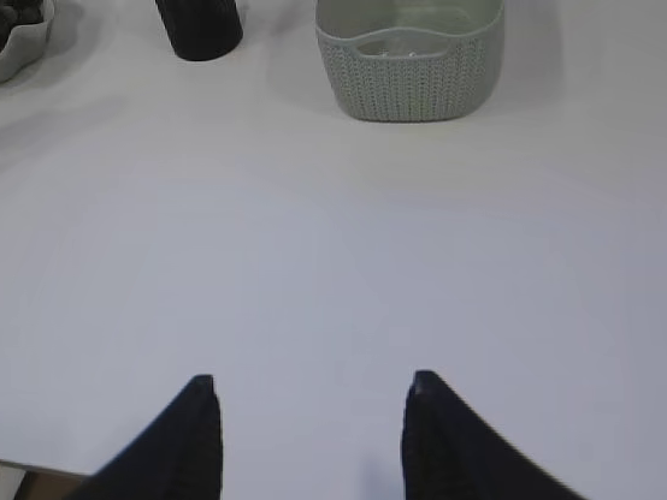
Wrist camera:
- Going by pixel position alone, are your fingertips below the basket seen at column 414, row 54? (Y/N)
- Y
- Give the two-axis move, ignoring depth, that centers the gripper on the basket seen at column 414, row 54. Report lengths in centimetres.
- 8.8 cm right, 3.3 cm up
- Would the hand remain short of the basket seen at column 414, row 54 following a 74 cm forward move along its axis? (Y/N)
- N
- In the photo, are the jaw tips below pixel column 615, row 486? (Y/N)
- N
